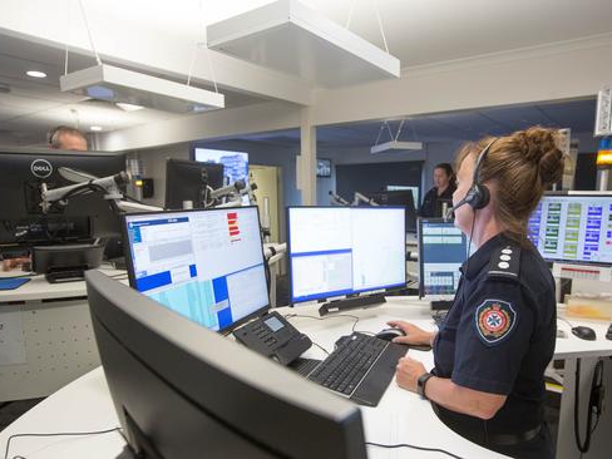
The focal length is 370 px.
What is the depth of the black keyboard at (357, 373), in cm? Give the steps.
Opposite edges: (316, 365), (381, 400)
Actual span ≈ 21.6 cm
Apparent span = √((381 − 316)² + (400 − 365)²) = 74 px
Depth = focal length × actual span / apparent span = 370 × 21.6 / 74 = 108.0 cm
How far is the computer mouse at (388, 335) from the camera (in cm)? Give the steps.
Opposite edges: (375, 334), (404, 334)
Actual span ≈ 10.7 cm
Apparent span = 404 − 375 = 29 px
Depth = focal length × actual span / apparent span = 370 × 10.7 / 29 = 136.5 cm
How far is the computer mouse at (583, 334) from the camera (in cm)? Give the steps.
Opposite edges: (571, 330), (596, 335)
Actual span ≈ 10.0 cm
Apparent span = √((596 − 571)² + (335 − 330)²) = 25 px
Depth = focal length × actual span / apparent span = 370 × 10.0 / 25 = 148.0 cm
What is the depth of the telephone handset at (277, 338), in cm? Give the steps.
Opposite edges: (250, 321), (297, 359)
Actual span ≈ 18.8 cm
Apparent span = √((297 − 250)² + (359 − 321)²) = 60 px
Depth = focal length × actual span / apparent span = 370 × 18.8 / 60 = 115.9 cm
